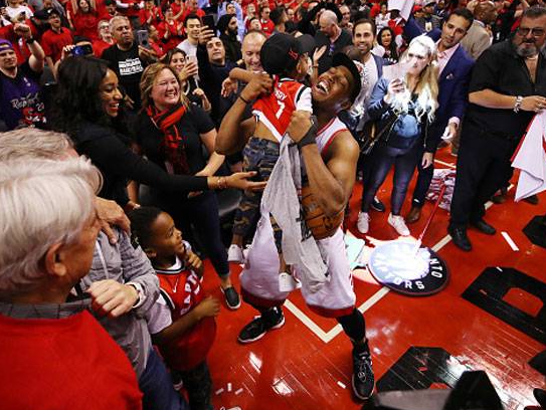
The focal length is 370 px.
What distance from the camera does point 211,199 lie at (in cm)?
291

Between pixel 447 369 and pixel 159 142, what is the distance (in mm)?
2622

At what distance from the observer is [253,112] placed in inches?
82.0

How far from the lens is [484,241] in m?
3.96

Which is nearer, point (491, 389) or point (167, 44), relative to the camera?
point (491, 389)

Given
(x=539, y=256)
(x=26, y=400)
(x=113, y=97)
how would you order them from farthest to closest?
(x=539, y=256) > (x=113, y=97) > (x=26, y=400)

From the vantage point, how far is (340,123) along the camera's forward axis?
1981 millimetres

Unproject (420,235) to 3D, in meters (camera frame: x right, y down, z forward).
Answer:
(1.62, 0.33, 4.02)

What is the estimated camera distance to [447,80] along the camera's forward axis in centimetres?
350

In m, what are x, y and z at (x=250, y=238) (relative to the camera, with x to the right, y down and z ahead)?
(-0.22, 0.34, 3.72)

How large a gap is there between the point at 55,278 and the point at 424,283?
10.2 ft

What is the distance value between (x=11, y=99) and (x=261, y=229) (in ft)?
11.4

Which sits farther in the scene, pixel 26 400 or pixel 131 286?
pixel 131 286

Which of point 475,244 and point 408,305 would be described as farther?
point 475,244

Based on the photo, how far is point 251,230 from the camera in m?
3.22

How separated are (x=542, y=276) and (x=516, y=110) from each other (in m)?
1.61

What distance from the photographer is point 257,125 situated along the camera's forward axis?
207 cm

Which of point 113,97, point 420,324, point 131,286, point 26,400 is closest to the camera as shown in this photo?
point 26,400

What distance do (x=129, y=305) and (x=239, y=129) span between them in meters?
1.30

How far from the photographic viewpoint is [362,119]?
3860 mm

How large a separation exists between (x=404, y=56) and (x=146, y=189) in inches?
103

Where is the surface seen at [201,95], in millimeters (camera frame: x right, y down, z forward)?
(-697, -1068, 3610)

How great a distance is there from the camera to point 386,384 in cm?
255
